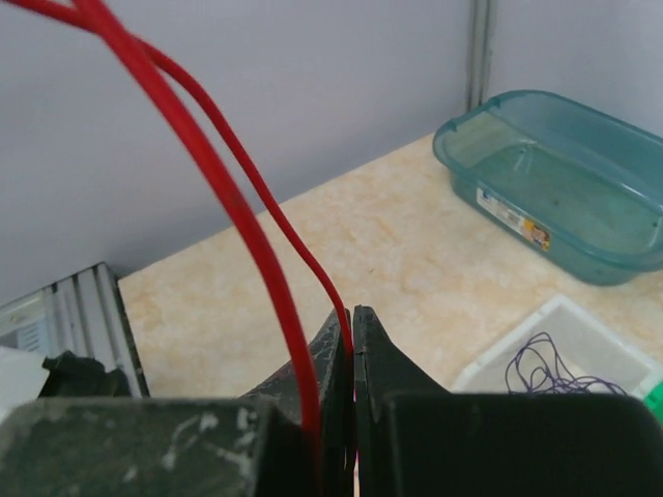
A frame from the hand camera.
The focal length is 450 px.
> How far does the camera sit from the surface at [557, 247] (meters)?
0.542 meters
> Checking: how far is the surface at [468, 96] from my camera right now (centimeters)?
86.8 centimeters
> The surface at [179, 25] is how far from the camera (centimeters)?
57.3 centimeters
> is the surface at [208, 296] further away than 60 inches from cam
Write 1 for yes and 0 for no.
0
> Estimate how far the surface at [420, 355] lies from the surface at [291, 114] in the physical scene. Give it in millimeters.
425 millimeters
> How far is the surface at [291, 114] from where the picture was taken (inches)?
28.2 inches
